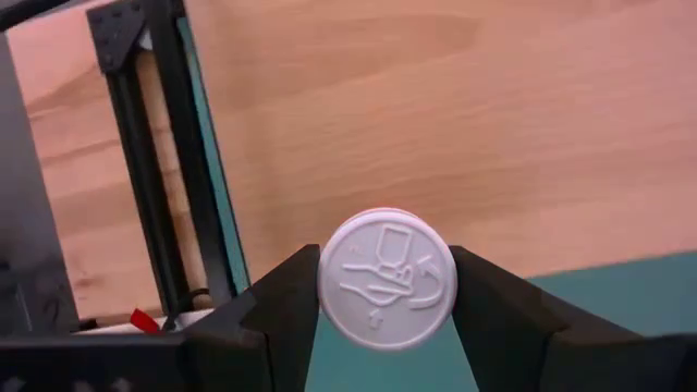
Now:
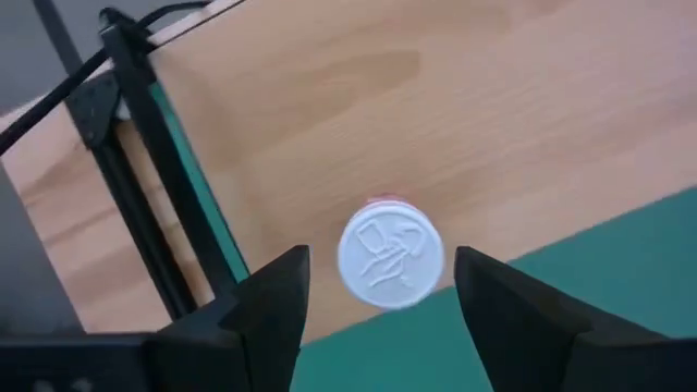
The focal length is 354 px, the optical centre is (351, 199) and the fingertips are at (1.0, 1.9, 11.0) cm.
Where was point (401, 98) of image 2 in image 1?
[444, 71]
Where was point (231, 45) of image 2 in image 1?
out of view
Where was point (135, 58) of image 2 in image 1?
out of view
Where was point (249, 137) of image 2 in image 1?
[268, 84]
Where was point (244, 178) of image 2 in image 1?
[253, 125]
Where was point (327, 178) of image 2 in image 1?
[344, 144]
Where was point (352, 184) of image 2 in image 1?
[371, 156]
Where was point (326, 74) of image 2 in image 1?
[366, 28]
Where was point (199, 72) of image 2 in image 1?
[230, 4]
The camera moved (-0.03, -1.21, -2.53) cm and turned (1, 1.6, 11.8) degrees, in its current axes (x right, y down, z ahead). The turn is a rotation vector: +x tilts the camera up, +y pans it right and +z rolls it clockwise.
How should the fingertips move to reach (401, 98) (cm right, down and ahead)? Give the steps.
Same point in image 1: (444, 71)
Lens distortion: small
With the camera's turn undone = (444, 71) rotated by (-1, -1.6, -11.8) degrees = (406, 64)
Disparity in y = 64 - 98 = -34 px
Pixels from centre = 64 - 199 = -135 px
Depth = (focal length * move down - pixels from centre * move ahead) / disparity = (354 * (-1.21) - (-135) * (-2.53)) / (-34) = (-428.34 - 341.55) / (-34) = -769.89 / (-34) = 22.6 cm
Right of the camera = (x - centre x) * depth / focal length = (401 - 351) * 22.6 / 354 = 3.2 cm
Down from the camera = (y - centre y) * depth / focal length = (98 - 199) * 22.6 / 354 = -6.4 cm
From the fingertips = (right, down, depth) - fingertips = (3.2, -6.4, 22.6) - (1.0, 1.9, 11.0) = (2.2, -8.3, 11.6) cm
Is that point where the fingertips would close? no
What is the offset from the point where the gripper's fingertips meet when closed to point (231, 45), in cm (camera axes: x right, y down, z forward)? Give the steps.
Same point in image 1: out of view, so can't triangulate
Estimated depth: about 22.5 cm
Right of the camera = (x - centre x) * depth / focal length = (231 - 351) * 22.5 / 354 = -7.6 cm
Down from the camera = (y - centre y) * depth / focal length = (45 - 199) * 22.5 / 354 = -9.8 cm
From the fingertips = (right, down, depth) - fingertips = (-7.6, -9.8, 22.5) - (1.0, 1.9, 11.0) = (-8.6, -11.7, 11.5) cm
Is that point where the fingertips would close? no
